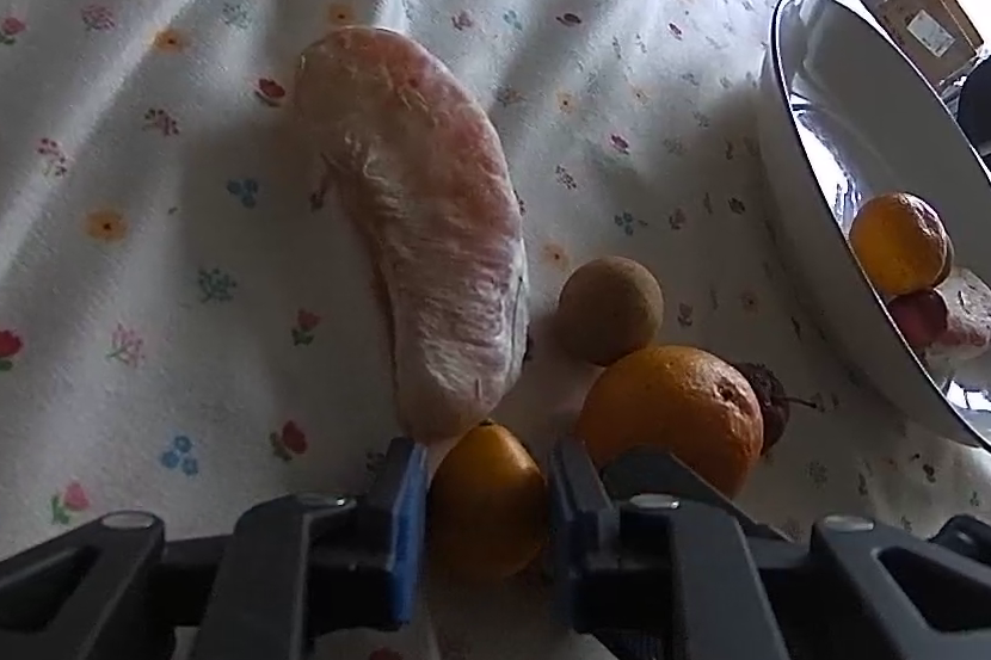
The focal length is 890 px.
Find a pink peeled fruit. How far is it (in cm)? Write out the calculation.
Position in the image: (417, 164)
Opposite edges: (361, 28), (494, 406)
Apparent size = √((494 - 361)² + (406 - 28)²) = 401 px
Actual size ≈ 8.6 cm
Depth = focal length · actual size / apparent size = 890 · 8.6 / 401 = 19.1 cm
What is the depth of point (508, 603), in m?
0.170
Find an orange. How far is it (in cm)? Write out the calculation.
Position in the image: (682, 401)
Opposite edges: (588, 392), (761, 434)
Apparent size = √((761 - 588)² + (434 - 392)²) = 178 px
Actual size ≈ 3.9 cm
Depth = focal length · actual size / apparent size = 890 · 3.9 / 178 = 19.5 cm
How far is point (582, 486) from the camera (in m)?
0.123
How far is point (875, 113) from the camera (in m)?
0.378
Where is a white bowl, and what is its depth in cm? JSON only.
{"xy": [855, 125], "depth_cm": 37.4}
